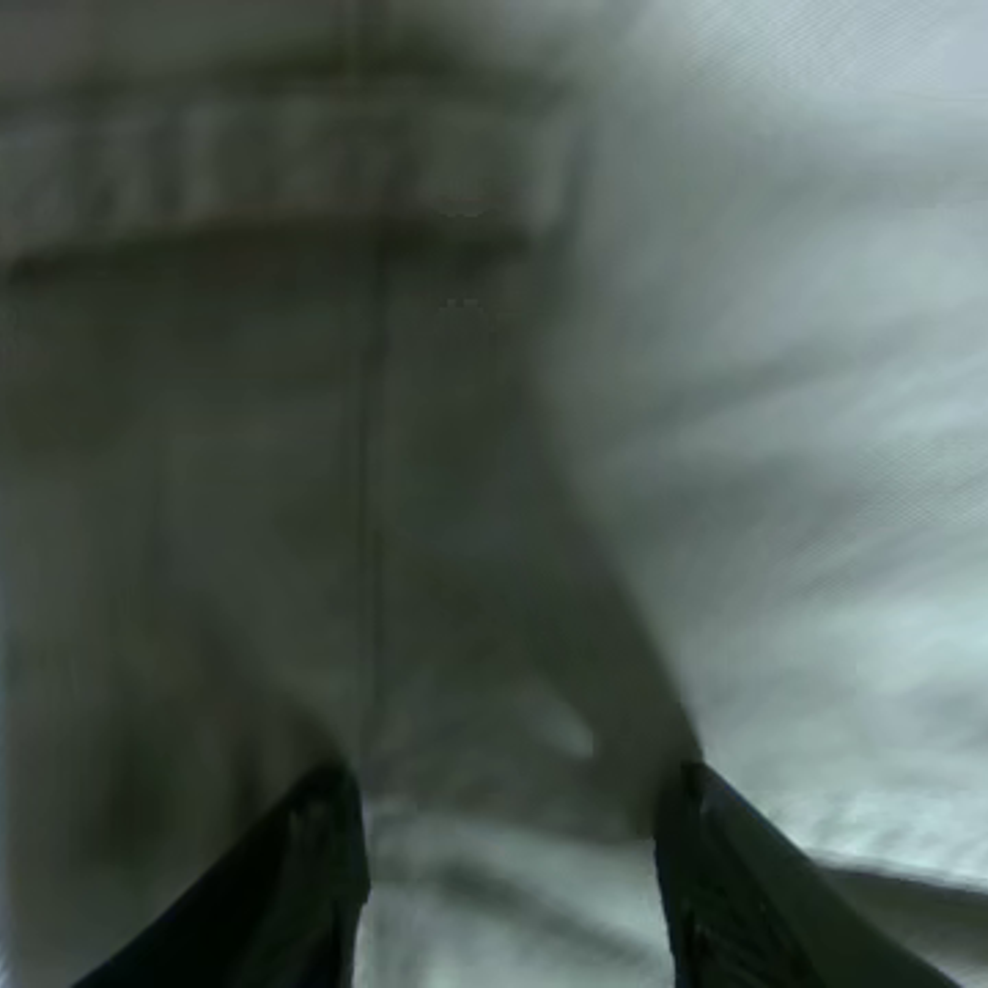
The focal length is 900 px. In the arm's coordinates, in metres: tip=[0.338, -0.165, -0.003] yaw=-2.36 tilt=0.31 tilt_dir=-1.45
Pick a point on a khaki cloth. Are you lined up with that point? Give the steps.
Khaki cloth: pixel (448, 550)
Spot straight below the gripper: (491, 773)
Error right in the picture ≈ -0.004 m
Error up in the picture ≈ 0.027 m
Picture right, in the arm's axes = (cos(yaw), sin(yaw)) = (cos(-2.36), sin(-2.36)) = (-0.710, -0.704)
Picture up, in the arm's axes = (-sin(yaw), cos(yaw)) = (0.704, -0.710)
Move = error right * picture right + error up * picture up = -0.004 * (-0.710, -0.704) + 0.027 * (0.704, -0.710) = (0.022, -0.016) m
Goal = tip + move = (0.338, -0.165) + (0.022, -0.016) = (0.360, -0.181) m
Length of the move = sqrt(0.022^2 + (-0.016)^2) = 0.027 m
Lined up (within 0.02 m)? 0.027 >= 0.02, so no
